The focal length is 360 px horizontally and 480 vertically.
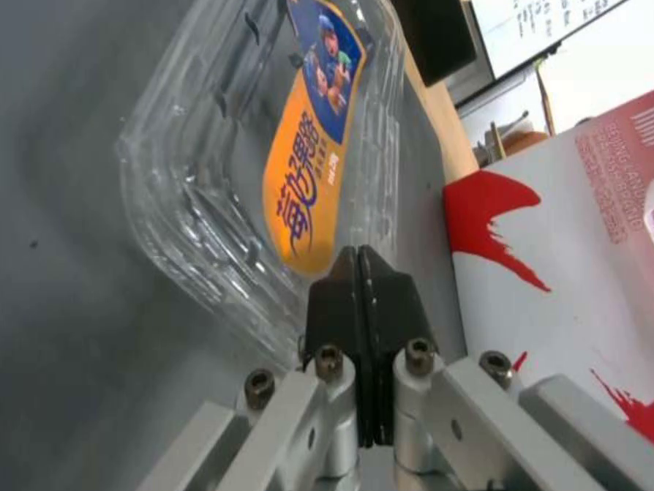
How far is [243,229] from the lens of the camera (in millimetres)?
139

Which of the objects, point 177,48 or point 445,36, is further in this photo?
point 445,36

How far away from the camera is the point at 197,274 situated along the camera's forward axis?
0.126m

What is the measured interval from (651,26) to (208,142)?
334.0 cm

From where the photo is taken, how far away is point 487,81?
3004 mm

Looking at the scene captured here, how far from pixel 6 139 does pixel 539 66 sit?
3248mm

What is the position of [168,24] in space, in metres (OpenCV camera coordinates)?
(-0.061, -0.064, 0.136)

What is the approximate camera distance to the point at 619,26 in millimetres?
2417

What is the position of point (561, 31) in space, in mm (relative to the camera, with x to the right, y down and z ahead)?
(1657, -1138, 2485)

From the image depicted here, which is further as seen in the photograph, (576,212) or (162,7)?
(576,212)

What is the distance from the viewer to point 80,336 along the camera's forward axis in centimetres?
8.7

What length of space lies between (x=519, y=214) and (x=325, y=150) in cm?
26.9

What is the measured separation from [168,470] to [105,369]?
33 millimetres

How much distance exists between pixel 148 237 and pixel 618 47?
3.336 metres

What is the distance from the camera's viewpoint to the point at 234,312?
0.136 metres

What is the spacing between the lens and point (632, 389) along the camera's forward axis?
26.7cm

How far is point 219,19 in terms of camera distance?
16.3 centimetres

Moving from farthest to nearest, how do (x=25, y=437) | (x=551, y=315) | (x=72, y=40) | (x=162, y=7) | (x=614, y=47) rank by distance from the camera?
(x=614, y=47) > (x=551, y=315) > (x=162, y=7) > (x=72, y=40) > (x=25, y=437)

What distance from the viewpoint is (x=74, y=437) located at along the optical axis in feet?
0.267

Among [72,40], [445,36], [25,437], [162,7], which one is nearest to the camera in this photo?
[25,437]

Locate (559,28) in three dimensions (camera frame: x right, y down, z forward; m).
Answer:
(1.639, -1.148, 2.474)

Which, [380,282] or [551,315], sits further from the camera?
[551,315]

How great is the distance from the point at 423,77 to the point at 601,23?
2758 mm
